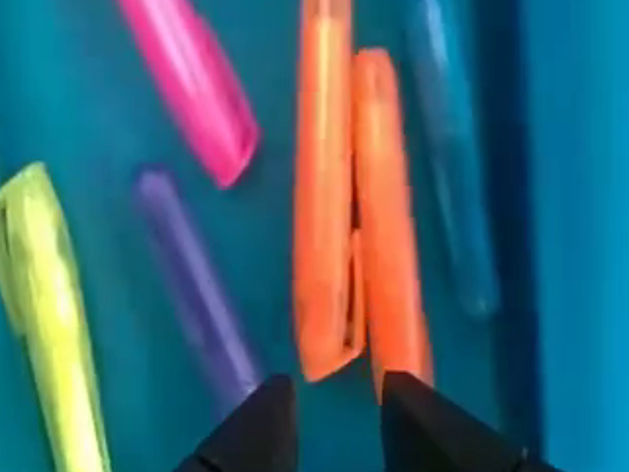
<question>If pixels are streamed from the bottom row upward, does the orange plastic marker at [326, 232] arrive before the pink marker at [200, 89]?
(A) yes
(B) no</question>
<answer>(A)</answer>
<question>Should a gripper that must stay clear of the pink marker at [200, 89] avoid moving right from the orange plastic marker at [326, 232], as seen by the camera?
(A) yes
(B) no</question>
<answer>(B)</answer>
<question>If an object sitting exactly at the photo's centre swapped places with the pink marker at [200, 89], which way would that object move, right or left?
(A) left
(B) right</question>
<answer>(A)</answer>
